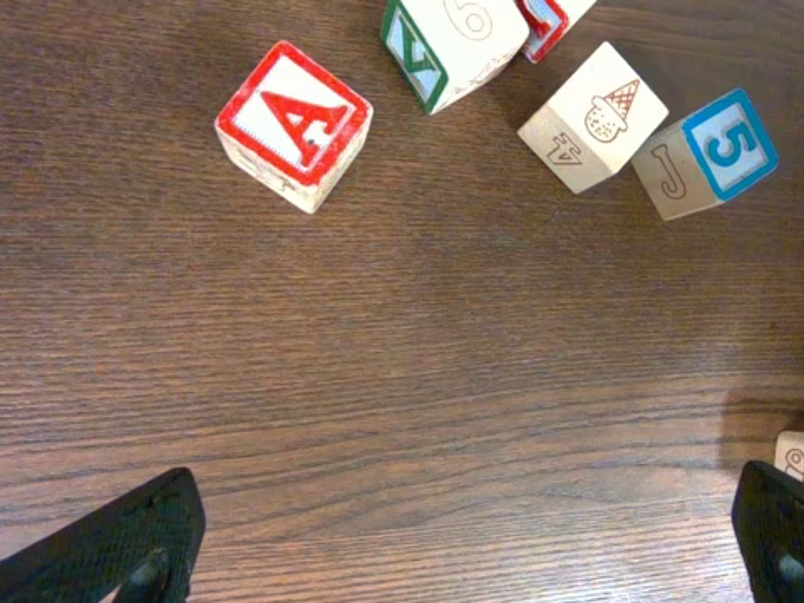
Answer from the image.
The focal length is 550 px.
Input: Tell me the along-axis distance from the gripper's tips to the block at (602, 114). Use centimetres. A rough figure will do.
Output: 10 centimetres
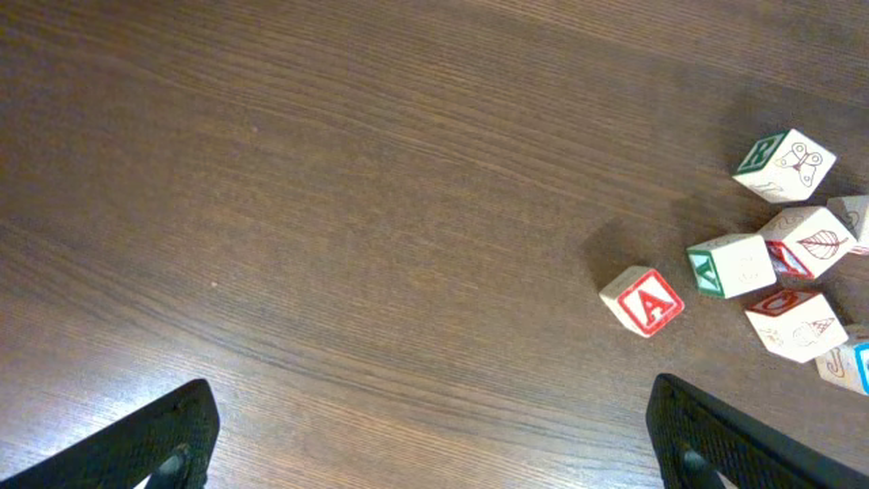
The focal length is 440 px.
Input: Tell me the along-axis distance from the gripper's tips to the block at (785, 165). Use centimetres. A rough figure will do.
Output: 17 centimetres
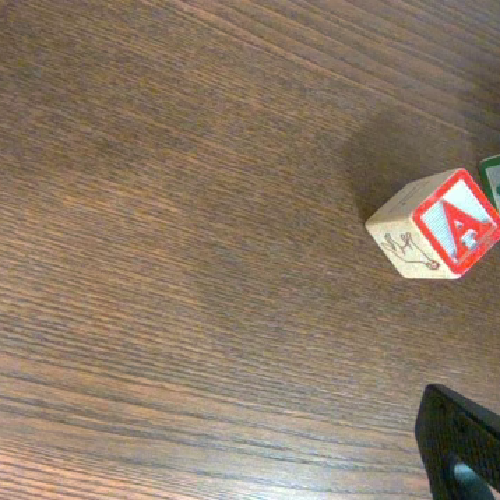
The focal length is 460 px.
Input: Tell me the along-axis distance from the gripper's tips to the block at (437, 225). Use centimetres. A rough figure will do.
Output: 8 centimetres
